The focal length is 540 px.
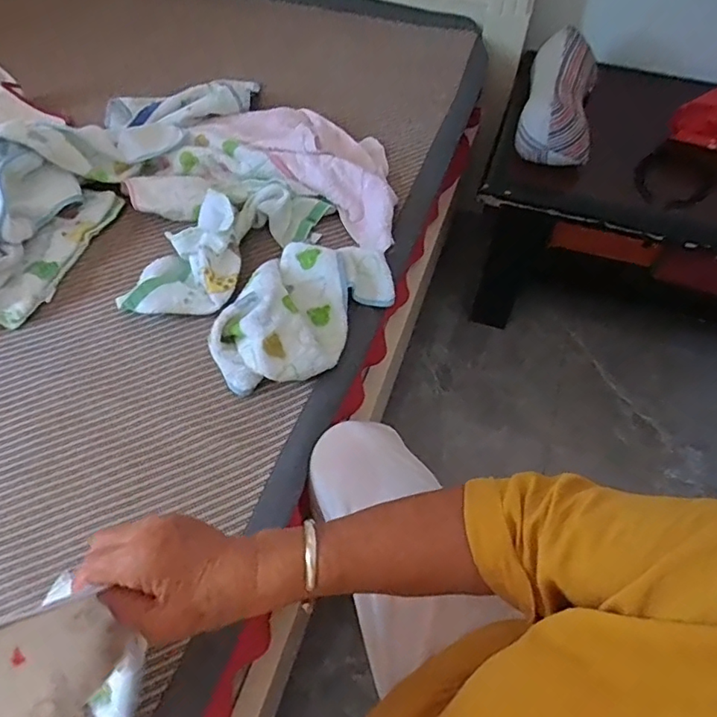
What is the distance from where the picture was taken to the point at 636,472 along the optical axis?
109.6cm

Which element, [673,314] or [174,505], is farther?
[673,314]

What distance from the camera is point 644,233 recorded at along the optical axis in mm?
881

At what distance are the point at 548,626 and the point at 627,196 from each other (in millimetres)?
773

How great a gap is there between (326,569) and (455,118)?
2.733ft

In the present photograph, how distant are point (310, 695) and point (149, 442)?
0.51 metres

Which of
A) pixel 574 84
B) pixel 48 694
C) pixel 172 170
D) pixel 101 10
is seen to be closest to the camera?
pixel 48 694

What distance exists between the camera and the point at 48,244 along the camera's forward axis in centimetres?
74.4

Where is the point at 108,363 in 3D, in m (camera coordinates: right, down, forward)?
(-0.305, 0.006, 0.661)

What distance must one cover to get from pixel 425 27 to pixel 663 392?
3.260ft

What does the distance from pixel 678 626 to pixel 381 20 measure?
115.9 cm

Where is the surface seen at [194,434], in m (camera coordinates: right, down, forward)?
(-0.184, 0.086, 0.608)

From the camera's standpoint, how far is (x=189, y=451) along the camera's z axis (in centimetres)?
59.6

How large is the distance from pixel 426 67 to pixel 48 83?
100.5cm

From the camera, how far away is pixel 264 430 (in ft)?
1.98

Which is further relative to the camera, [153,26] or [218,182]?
[153,26]

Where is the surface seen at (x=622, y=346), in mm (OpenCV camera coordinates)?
(632, -28, 1298)

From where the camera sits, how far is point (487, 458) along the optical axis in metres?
1.14

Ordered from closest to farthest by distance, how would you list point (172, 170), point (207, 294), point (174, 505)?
point (174, 505)
point (207, 294)
point (172, 170)

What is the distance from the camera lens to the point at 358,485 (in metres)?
0.55

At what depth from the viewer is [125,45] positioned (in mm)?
1342

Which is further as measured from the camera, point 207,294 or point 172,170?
point 172,170

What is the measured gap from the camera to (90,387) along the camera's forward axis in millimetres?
646
